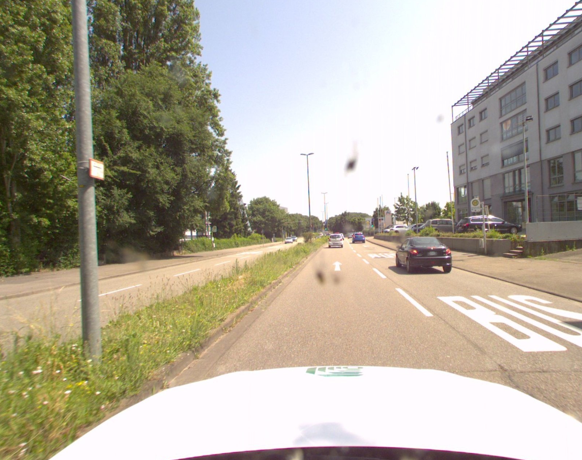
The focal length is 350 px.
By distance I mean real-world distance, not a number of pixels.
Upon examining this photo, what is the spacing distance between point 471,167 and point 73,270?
4554cm

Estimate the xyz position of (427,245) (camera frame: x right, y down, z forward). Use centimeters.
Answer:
(503, 58, 1235)

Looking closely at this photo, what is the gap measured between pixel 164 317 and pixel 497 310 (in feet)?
19.5

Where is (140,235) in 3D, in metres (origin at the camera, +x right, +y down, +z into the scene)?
(-12.03, 0.49, 30.22)

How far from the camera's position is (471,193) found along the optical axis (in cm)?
4605

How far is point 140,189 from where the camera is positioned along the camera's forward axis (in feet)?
85.6

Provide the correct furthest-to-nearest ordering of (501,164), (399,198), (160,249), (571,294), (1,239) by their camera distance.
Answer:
(399,198), (501,164), (160,249), (1,239), (571,294)

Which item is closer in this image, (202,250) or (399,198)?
(202,250)

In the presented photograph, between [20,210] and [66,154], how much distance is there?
12.5ft

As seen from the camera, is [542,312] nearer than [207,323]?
No

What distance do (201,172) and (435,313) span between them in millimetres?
26624

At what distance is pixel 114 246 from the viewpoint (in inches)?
1059

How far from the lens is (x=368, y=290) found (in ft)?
30.7

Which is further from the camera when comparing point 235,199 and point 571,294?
point 235,199

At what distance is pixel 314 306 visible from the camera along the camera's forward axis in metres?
7.44

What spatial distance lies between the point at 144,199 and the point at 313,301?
22.7 metres

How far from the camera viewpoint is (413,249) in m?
12.6

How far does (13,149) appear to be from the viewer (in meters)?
18.1

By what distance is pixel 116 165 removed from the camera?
2557 cm

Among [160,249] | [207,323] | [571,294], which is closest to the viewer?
[207,323]

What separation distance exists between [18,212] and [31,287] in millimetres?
6405

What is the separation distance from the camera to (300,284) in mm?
10835

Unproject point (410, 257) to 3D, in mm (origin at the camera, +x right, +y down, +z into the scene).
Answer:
(4556, 1030, 12883)
